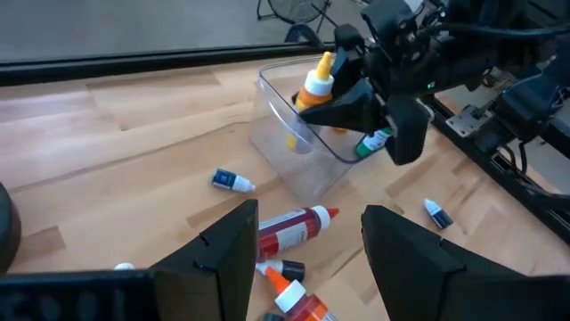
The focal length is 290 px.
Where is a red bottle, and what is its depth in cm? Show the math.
Location: (294, 227)
Edge pixels: (288, 213), (301, 242)
Apparent span = √((301 − 288)² + (242 − 213)²) = 32 px
Actual span ≈ 3.4 cm
Depth = focal length × actual span / apparent span = 290 × 3.4 / 32 = 30.8 cm
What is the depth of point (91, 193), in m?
0.289
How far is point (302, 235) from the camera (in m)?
0.312
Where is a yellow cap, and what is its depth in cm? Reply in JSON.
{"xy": [324, 65], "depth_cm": 31.0}
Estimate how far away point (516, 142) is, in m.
0.660
